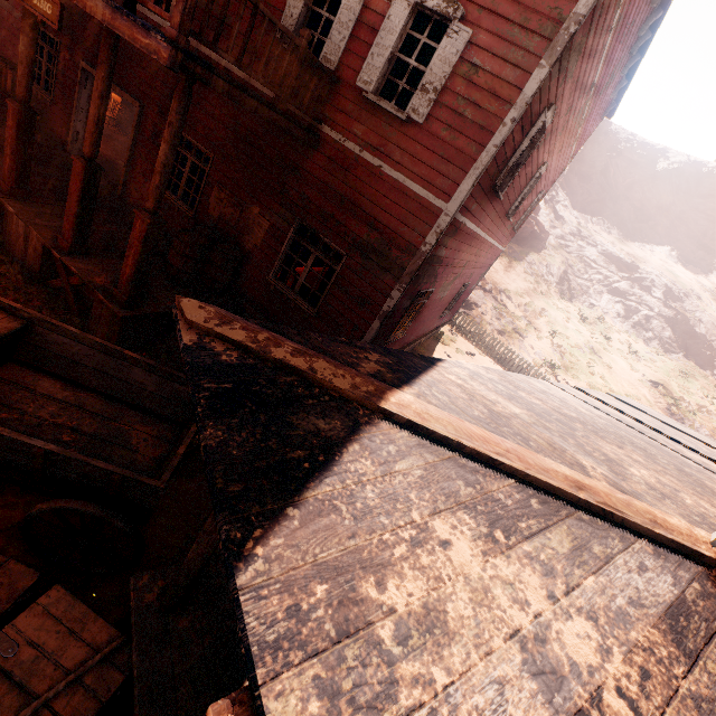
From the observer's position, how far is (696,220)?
48.0 m

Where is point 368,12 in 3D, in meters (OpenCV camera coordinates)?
(0.18, -5.85, 6.07)

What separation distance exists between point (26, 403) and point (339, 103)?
6.71 m

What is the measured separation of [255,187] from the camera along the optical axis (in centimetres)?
776

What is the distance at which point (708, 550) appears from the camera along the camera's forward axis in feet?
6.08

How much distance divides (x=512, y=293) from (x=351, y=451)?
2851 centimetres

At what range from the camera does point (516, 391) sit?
3736 mm

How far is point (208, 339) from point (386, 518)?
4.24 ft

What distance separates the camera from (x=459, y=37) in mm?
5531

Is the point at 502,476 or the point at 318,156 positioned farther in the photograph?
the point at 318,156

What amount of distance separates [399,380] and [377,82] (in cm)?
618

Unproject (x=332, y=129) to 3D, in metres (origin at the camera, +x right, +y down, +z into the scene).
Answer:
(-0.47, -4.31, 6.75)

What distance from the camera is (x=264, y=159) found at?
24.6ft

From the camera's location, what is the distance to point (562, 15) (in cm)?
500

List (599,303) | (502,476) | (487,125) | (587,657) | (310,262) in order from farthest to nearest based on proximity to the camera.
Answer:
1. (599,303)
2. (310,262)
3. (487,125)
4. (502,476)
5. (587,657)

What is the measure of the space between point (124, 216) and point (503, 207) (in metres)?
9.68

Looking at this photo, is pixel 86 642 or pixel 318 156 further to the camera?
pixel 318 156

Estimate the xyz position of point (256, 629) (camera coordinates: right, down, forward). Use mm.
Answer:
(-293, 784, 1035)

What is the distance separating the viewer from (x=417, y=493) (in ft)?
5.23

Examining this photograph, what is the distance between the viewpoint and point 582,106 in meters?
9.20

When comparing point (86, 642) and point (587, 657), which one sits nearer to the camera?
point (587, 657)

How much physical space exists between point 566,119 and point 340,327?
7.55 meters

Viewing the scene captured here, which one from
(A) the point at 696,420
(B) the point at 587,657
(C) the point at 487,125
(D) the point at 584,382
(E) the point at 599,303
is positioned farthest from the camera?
(E) the point at 599,303
